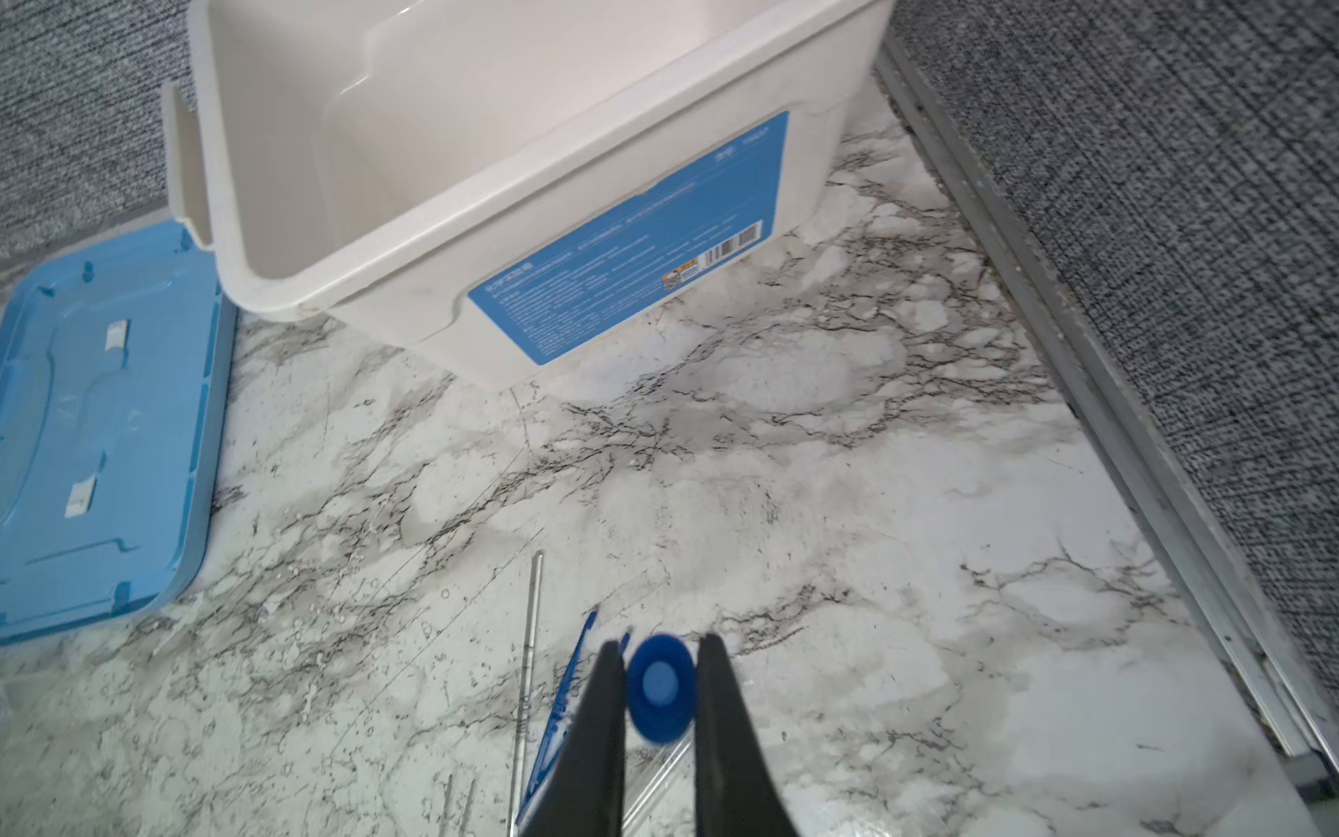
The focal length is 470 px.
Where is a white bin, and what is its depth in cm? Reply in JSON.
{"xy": [405, 319], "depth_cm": 22.3}
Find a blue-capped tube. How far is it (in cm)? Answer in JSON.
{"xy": [660, 684], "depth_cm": 8.7}
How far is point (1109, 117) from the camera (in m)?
0.28
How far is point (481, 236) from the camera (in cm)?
20.0
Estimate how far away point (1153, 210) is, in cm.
27.0
